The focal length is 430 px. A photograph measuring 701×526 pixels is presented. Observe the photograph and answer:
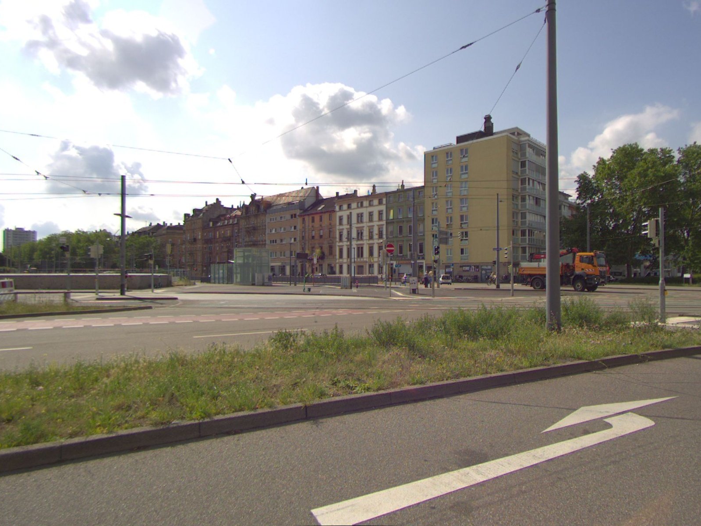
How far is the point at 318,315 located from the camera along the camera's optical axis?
553 inches

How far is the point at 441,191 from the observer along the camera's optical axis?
75931 mm

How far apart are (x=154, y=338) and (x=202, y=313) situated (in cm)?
525

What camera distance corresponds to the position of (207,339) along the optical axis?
924 centimetres

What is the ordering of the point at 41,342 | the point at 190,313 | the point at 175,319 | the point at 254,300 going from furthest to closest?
the point at 254,300 > the point at 190,313 > the point at 175,319 > the point at 41,342

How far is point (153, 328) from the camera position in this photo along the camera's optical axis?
1080 cm

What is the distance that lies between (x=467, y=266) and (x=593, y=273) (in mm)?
34707

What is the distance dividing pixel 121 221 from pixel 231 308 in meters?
14.6

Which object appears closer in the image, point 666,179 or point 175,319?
point 175,319

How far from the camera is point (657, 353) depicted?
7426mm

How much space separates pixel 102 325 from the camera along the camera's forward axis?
1096cm

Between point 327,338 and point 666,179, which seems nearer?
point 327,338

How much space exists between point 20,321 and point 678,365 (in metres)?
14.7

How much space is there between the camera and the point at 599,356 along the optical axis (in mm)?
6729

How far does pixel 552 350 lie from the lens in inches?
279

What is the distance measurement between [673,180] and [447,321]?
64579 millimetres

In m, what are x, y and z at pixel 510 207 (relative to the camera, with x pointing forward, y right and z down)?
(69.42, 25.65, -8.50)

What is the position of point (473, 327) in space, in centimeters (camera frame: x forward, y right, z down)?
(898, 257, 128)

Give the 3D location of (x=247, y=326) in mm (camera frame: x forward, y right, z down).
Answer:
(11366, -2727, 1617)

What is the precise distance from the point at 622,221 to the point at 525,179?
16814mm

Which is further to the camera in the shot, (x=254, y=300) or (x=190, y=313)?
(x=254, y=300)

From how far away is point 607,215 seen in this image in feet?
207

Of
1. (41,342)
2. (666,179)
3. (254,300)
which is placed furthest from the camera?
(666,179)
